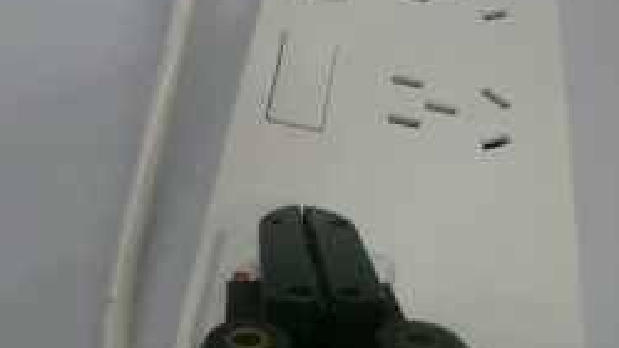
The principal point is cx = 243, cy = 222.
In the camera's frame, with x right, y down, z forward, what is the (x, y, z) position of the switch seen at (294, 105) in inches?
(0.5, -1.1, 5.1)
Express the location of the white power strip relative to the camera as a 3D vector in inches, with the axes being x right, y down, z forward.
(1.5, -0.9, 5.1)
